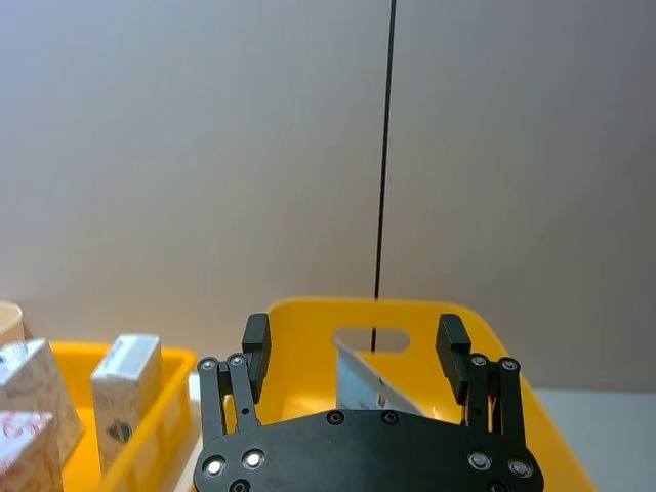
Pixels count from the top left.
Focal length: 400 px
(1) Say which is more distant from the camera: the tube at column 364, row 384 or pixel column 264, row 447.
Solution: the tube at column 364, row 384
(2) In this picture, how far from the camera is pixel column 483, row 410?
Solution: about 5.1 inches
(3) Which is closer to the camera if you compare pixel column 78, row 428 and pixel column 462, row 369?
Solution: pixel column 462, row 369
